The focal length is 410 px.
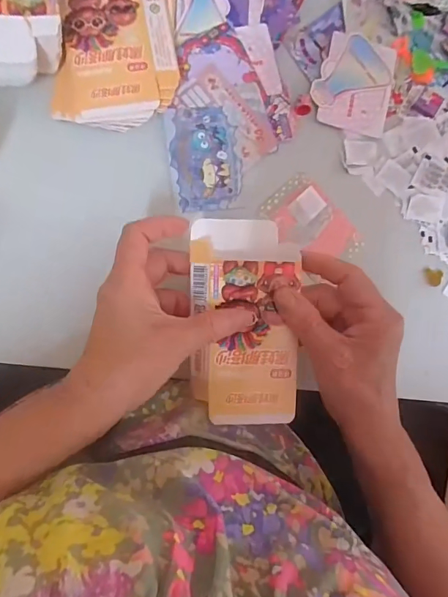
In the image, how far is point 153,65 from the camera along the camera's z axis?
1.066 ft

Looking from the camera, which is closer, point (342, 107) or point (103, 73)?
point (103, 73)

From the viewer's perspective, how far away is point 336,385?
27.0 centimetres

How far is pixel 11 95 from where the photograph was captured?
0.324m

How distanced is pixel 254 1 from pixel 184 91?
4.15 inches

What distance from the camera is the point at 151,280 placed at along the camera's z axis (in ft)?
0.960

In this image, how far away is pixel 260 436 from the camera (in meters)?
0.313

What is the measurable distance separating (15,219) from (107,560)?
25.8cm

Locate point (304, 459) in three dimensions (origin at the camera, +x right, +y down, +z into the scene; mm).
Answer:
(65, 130, 330)

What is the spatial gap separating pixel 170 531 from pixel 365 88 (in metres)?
0.381

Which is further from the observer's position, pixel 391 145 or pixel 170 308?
pixel 391 145

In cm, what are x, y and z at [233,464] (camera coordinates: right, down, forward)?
(0.6, 10.6, 26.1)

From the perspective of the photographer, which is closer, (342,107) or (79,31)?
(79,31)

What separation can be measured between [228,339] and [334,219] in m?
0.154

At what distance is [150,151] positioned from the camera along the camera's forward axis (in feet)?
1.112

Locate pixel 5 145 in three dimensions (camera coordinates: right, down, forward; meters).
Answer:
(-0.170, -0.119, 0.318)

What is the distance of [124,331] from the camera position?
0.806ft

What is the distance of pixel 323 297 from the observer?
30.1cm

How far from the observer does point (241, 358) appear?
11.61 inches

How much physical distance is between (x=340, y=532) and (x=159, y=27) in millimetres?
395

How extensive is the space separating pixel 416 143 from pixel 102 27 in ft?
0.935
